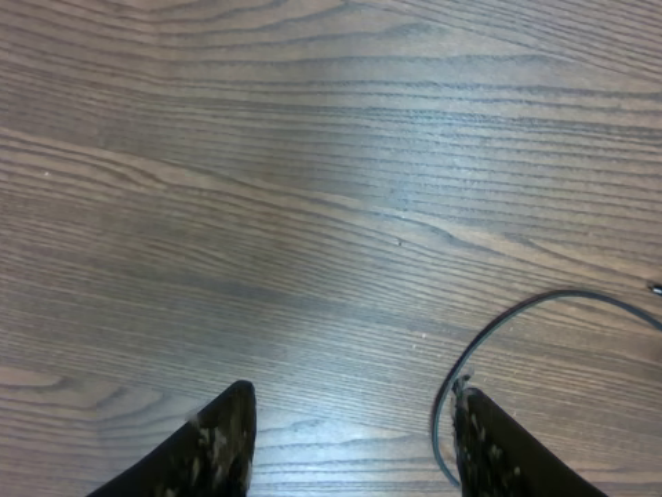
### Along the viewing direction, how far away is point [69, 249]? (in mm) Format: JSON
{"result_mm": 306}

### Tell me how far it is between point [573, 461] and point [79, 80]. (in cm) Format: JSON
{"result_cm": 44.3}

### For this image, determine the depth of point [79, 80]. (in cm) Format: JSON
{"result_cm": 28.6}

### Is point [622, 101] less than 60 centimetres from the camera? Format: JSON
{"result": true}

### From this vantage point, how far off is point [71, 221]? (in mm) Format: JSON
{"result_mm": 303}

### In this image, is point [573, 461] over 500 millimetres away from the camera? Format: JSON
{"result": false}

